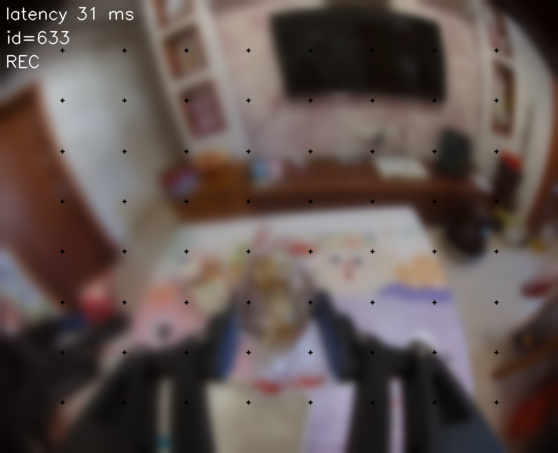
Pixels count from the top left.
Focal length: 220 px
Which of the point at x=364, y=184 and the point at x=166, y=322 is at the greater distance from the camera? the point at x=364, y=184
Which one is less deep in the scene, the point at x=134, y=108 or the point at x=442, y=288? the point at x=442, y=288
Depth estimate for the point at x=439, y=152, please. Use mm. 1096 millimetres
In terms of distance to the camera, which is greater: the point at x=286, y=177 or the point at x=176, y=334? the point at x=286, y=177
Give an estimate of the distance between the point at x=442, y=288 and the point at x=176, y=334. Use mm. 514 millimetres
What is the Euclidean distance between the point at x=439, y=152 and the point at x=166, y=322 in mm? 1732 millimetres
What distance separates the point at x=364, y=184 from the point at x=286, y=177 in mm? 489 millimetres
